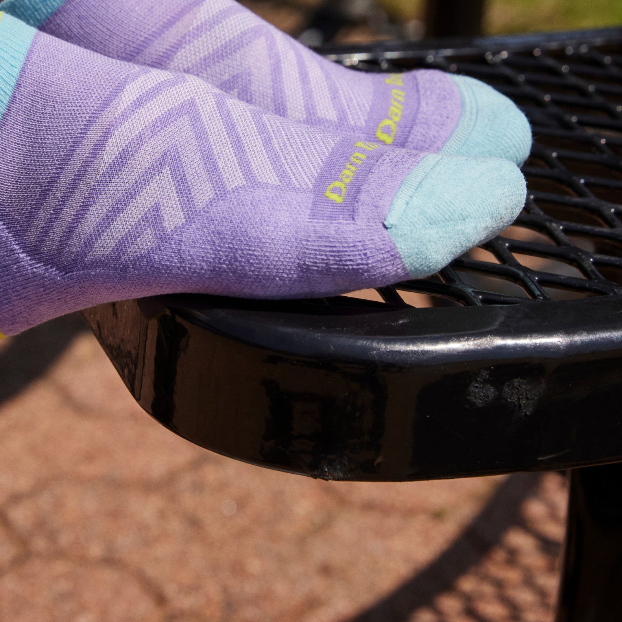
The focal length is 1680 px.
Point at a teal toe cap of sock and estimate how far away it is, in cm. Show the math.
Location: (451, 209)
Edge pixels: (394, 242), (517, 169)
Size in the image = sqrt((517 - 394)^2 + (242 - 169)^2) = 143 px
True size ≈ 4.7 cm
Distance = focal length * true size / size in the image = 1680 * 4.7 / 143 = 55.2 cm
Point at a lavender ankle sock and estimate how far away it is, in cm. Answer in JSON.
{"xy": [141, 195], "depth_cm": 55.6}
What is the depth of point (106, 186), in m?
0.559
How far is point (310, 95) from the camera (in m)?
0.638
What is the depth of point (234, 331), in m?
0.520
